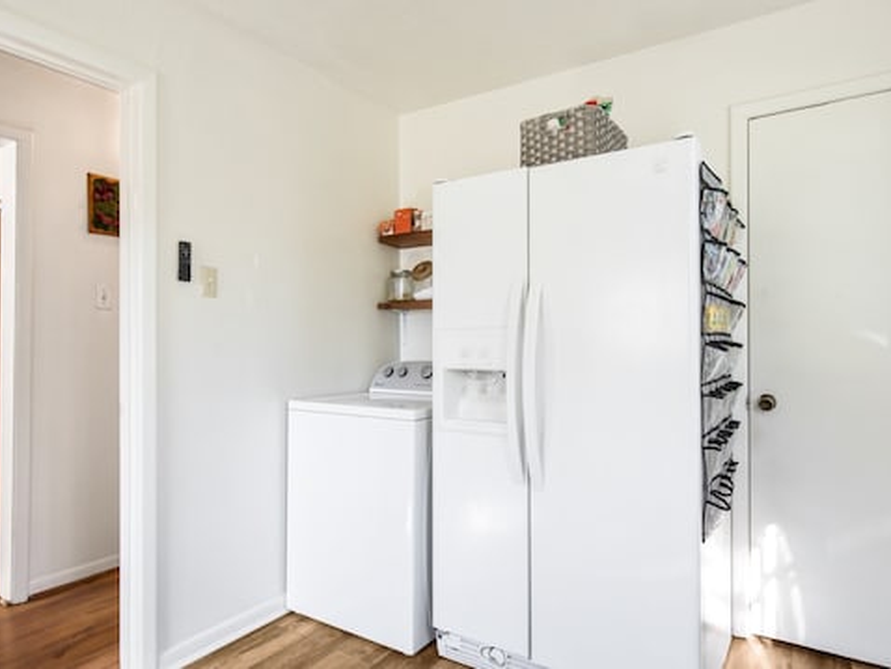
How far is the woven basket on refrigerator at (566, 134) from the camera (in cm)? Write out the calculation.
Endpoints: (519, 158), (627, 136)
Real size ≈ 37.4 cm
Apparent size = sqrt((627 - 519)^2 + (158 - 136)^2) = 110 px
Focal length ≈ 570 px
Distance = focal length * real size / apparent size = 570 * 37.4 / 110 = 193.8 cm
